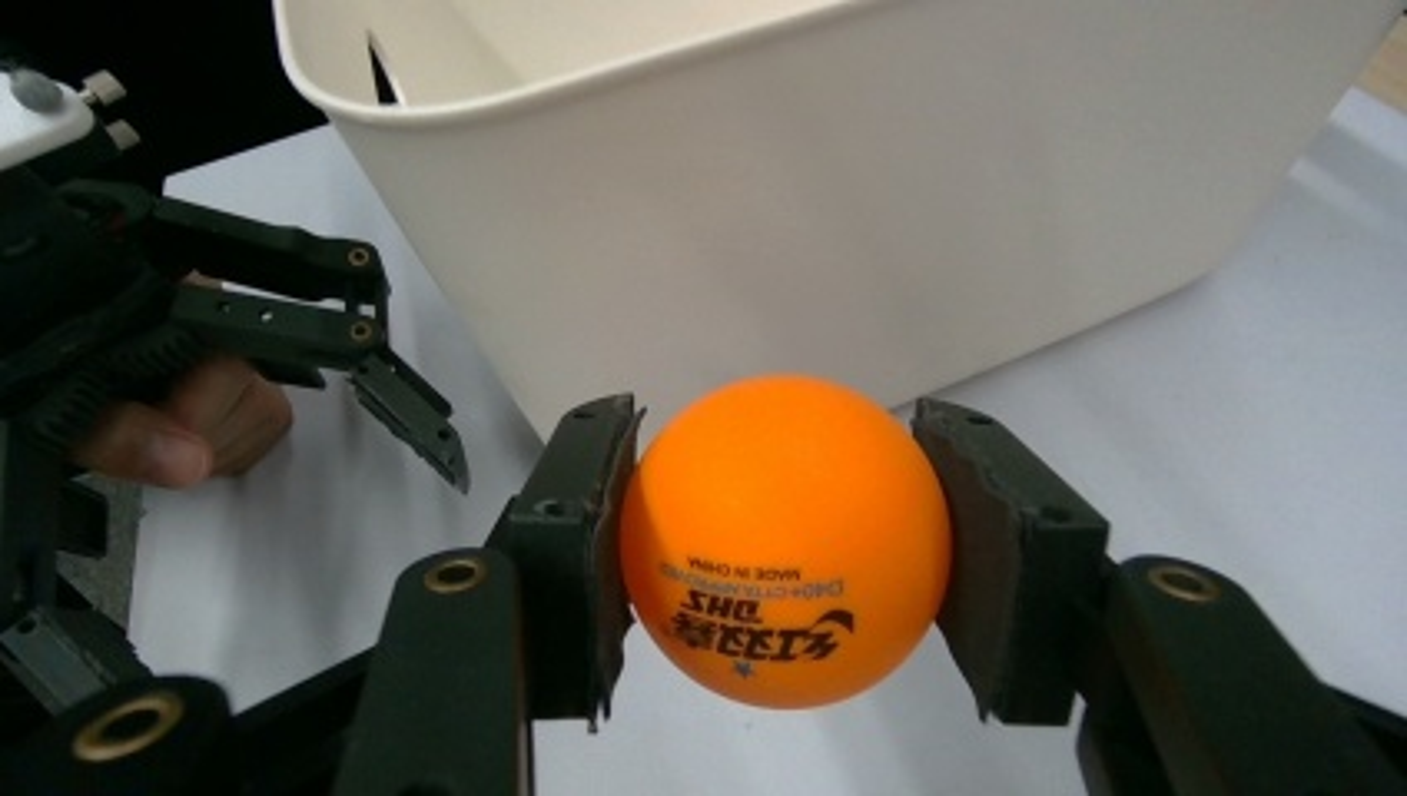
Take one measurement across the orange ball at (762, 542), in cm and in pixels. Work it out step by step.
Physical size ≈ 3.3 cm
Opposite edges: (622, 542), (950, 542)
Size in pixels = 950 - 622 = 328 px
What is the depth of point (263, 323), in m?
0.182
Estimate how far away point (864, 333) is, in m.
0.190
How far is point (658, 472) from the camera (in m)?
0.073
